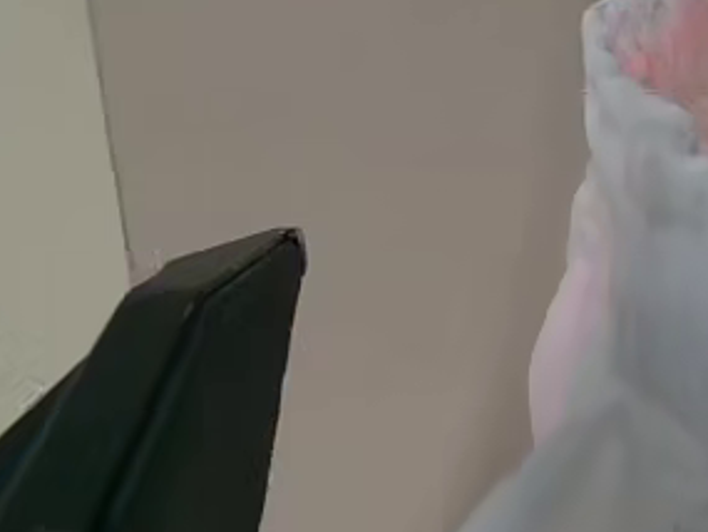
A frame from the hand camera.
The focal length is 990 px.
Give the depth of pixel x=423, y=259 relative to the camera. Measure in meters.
Looks like 0.290m.
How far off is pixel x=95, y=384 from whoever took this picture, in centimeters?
Around 7.4cm.
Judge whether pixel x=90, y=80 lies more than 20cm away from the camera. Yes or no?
Yes.
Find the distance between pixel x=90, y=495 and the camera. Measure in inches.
Around 2.6in.
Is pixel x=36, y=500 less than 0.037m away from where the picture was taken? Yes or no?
No.
